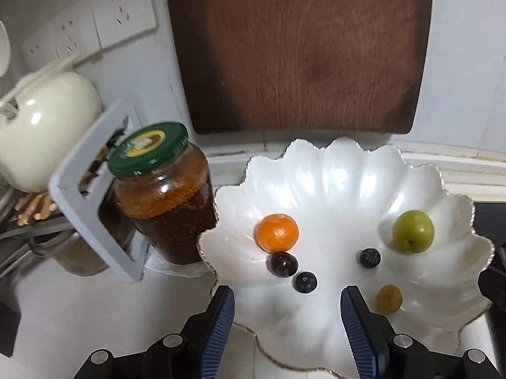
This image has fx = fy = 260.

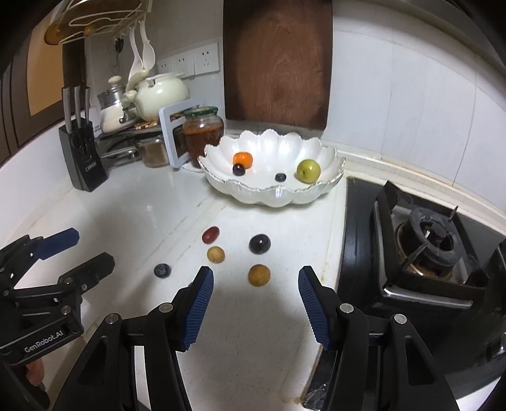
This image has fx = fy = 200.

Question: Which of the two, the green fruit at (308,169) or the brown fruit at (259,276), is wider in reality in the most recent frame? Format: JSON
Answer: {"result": "green fruit"}

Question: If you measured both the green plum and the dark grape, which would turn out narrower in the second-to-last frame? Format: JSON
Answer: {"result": "dark grape"}

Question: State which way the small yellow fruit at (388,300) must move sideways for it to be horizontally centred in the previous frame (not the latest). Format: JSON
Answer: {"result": "left"}

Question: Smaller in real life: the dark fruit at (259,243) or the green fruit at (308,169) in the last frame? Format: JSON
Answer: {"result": "dark fruit"}

